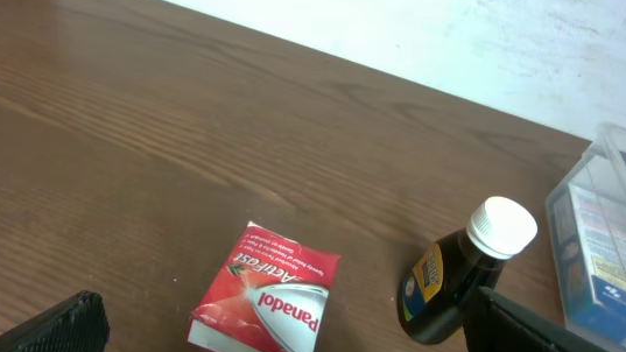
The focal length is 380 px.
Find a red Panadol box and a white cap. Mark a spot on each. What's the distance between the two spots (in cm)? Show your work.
Red Panadol box: pixel (257, 316), depth ≈ 21.7 cm
White cap: pixel (503, 229), depth ≈ 20.3 cm
Gap across the image ≈ 14.3 cm
Depth gap = 21.7 − 20.3 = 1.4 cm
Total distance = √(gap across the image² + depth gap²) = √(14.3² + 1.4²) = 14.4 cm
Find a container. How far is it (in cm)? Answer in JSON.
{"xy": [596, 203], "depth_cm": 32.8}
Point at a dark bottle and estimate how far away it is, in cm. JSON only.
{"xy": [458, 267], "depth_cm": 22.3}
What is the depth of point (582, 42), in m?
0.50
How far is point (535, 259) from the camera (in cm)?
35.1
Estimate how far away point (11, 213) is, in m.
0.27
